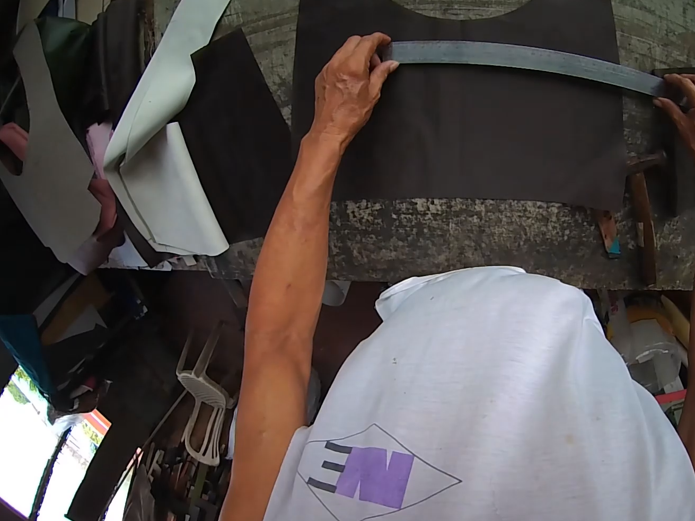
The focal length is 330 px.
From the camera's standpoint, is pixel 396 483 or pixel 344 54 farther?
pixel 344 54

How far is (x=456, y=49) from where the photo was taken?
0.307m

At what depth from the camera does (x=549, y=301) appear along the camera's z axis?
277 mm

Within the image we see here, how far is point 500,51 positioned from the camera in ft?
0.947

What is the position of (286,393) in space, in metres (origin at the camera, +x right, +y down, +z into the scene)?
(-0.057, 0.113, 0.264)

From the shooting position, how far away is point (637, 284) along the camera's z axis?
1.267ft

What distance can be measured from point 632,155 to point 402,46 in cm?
33.9

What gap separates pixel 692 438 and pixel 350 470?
0.309 metres

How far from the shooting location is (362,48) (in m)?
0.291

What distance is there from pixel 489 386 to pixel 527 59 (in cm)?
35.1

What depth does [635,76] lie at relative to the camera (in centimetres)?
23.2

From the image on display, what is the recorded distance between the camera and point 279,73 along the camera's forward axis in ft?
1.258

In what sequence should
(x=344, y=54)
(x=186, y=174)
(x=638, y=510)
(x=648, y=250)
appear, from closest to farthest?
1. (x=638, y=510)
2. (x=344, y=54)
3. (x=648, y=250)
4. (x=186, y=174)

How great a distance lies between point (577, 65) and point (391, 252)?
0.377m

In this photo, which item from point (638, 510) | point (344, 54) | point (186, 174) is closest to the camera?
point (638, 510)

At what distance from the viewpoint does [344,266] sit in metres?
0.538

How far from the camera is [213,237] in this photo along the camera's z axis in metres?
0.540

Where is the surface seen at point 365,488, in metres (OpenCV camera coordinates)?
(0.004, 0.148, 0.176)

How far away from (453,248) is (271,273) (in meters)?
0.277

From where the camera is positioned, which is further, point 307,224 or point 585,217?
point 585,217

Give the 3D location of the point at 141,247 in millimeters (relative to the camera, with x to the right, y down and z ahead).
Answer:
(-453, -32, 605)

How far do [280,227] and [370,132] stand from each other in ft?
0.597

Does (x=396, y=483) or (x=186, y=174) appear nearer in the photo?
(x=396, y=483)
